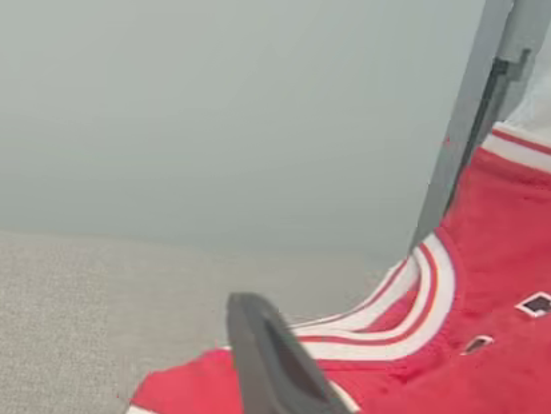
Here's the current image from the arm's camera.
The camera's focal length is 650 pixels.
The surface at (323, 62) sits 29.6 inches from the camera.
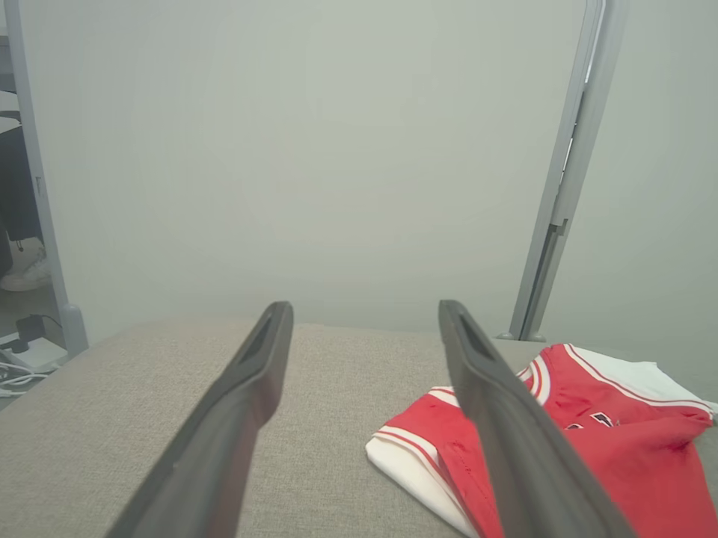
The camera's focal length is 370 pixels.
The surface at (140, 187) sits 27.7 inches from the camera.
